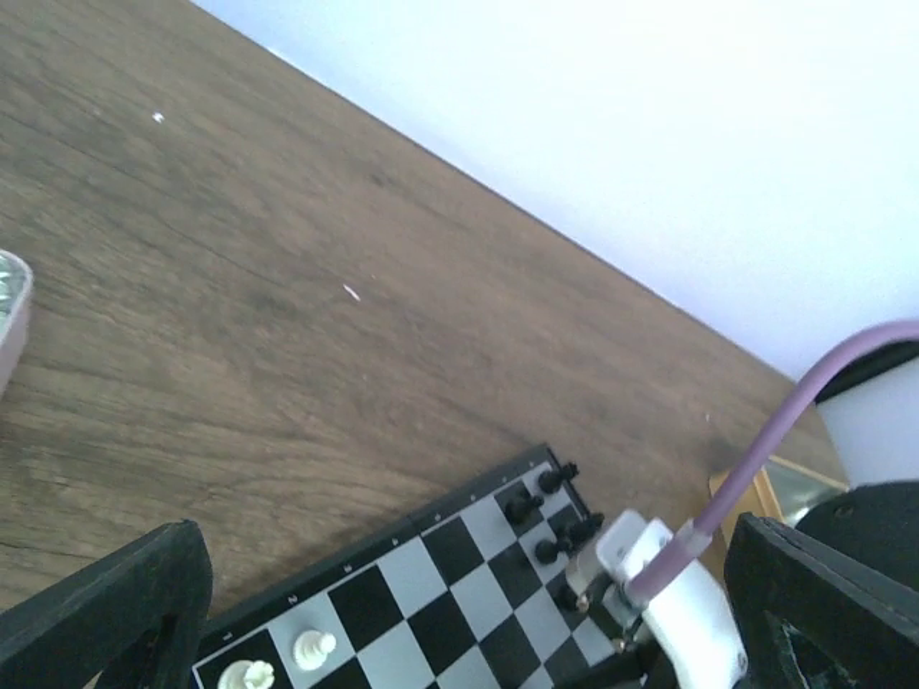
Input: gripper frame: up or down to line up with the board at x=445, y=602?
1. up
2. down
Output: 2
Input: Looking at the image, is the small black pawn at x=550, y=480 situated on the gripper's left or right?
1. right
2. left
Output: 1
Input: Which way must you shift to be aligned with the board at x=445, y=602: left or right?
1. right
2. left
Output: 2
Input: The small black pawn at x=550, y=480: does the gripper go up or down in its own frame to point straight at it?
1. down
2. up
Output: 1
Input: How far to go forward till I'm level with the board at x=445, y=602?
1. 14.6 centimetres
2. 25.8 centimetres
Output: 1
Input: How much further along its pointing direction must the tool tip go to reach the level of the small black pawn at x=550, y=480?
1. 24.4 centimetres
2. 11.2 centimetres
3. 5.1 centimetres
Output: 1
